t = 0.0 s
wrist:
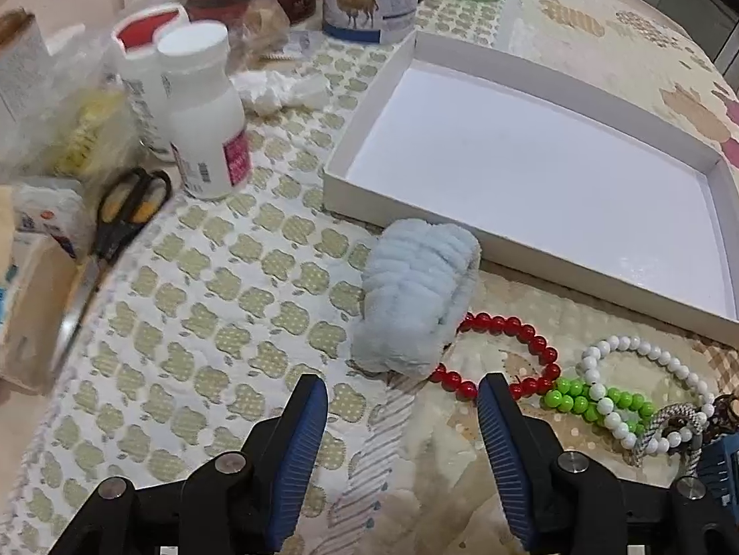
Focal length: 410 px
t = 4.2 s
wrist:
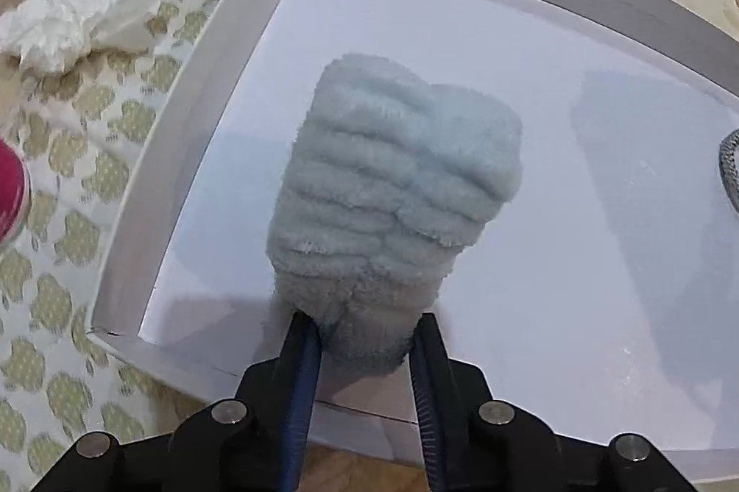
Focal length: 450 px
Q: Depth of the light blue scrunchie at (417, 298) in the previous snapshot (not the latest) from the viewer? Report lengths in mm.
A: Roughly 185 mm.
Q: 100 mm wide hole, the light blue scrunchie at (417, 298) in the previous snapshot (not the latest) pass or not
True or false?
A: True.
